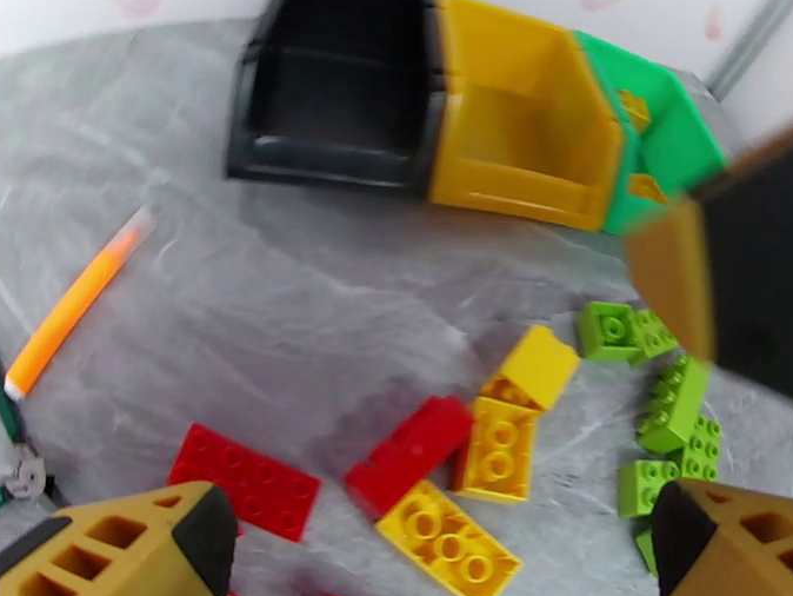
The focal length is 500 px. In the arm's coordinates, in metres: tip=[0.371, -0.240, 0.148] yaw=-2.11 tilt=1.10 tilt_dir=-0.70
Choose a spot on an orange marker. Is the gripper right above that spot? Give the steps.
Orange marker: pixel (108, 262)
Going straight down, the gripper lands at: (353, 540)
Offset right in the picture ~ -0.150 m
Offset up in the picture ~ 0.116 m
Picture right, in the arm's axes = (cos(yaw), sin(yaw)) = (cos(-2.11), sin(-2.11)) = (-0.513, -0.858)
Picture up, in the arm's axes = (-sin(yaw), cos(yaw)) = (0.858, -0.513)
Move = offset right * picture right + offset up * picture up = -0.150 * (-0.513, -0.858) + 0.116 * (0.858, -0.513) = (0.176, 0.069) m
New position = tip + move = (0.371, -0.240) + (0.176, 0.069) = (0.547, -0.171) m
Length of the move = sqrt(0.176**2 + 0.069**2) = 0.189 m
Lined up (within 0.02 m)? 0.189 >= 0.02, so no
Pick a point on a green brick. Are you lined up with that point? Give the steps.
Green brick: pixel (641, 479)
Going straight down, the gripper lands at: (353, 540)
Offset right in the picture ~ 0.155 m
Offset up in the picture ~ 0.030 m
Picture right, in the arm's axes = (cos(yaw), sin(yaw)) = (cos(-2.11), sin(-2.11)) = (-0.513, -0.858)
Picture up, in the arm's axes = (-sin(yaw), cos(yaw)) = (0.858, -0.513)
Move = offset right * picture right + offset up * picture up = 0.155 * (-0.513, -0.858) + 0.030 * (0.858, -0.513) = (-0.054, -0.148) m
New position = tip + move = (0.371, -0.240) + (-0.054, -0.148) = (0.317, -0.388) m
Length of the move = sqrt((-0.054)**2 + (-0.148)**2) = 0.158 m
Lined up (within 0.02 m)? 0.158 >= 0.02, so no
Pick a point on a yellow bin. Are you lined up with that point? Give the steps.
Yellow bin: pixel (530, 146)
Going straight down, the gripper lands at: (353, 540)
Offset right in the picture ~ 0.114 m
Offset up in the picture ~ 0.291 m
Picture right, in the arm's axes = (cos(yaw), sin(yaw)) = (cos(-2.11), sin(-2.11)) = (-0.513, -0.858)
Picture up, in the arm's axes = (-sin(yaw), cos(yaw)) = (0.858, -0.513)
Move = offset right * picture right + offset up * picture up = 0.114 * (-0.513, -0.858) + 0.291 * (0.858, -0.513) = (0.191, -0.247) m
New position = tip + move = (0.371, -0.240) + (0.191, -0.247) = (0.562, -0.487) m
Length of the move = sqrt(0.191**2 + (-0.247)**2) = 0.312 m
Lined up (within 0.02 m)? 0.312 >= 0.02, so no
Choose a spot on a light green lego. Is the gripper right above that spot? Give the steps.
Light green lego: pixel (664, 432)
Going straight down, the gripper lands at: (353, 540)
Offset right in the picture ~ 0.170 m
Offset up in the picture ~ 0.056 m
Picture right, in the arm's axes = (cos(yaw), sin(yaw)) = (cos(-2.11), sin(-2.11)) = (-0.513, -0.858)
Picture up, in the arm's axes = (-sin(yaw), cos(yaw)) = (0.858, -0.513)
Move = offset right * picture right + offset up * picture up = 0.170 * (-0.513, -0.858) + 0.056 * (0.858, -0.513) = (-0.039, -0.175) m
New position = tip + move = (0.371, -0.240) + (-0.039, -0.175) = (0.332, -0.415) m
Length of the move = sqrt((-0.039)**2 + (-0.175)**2) = 0.179 m
Lined up (within 0.02 m)? 0.179 >= 0.02, so no
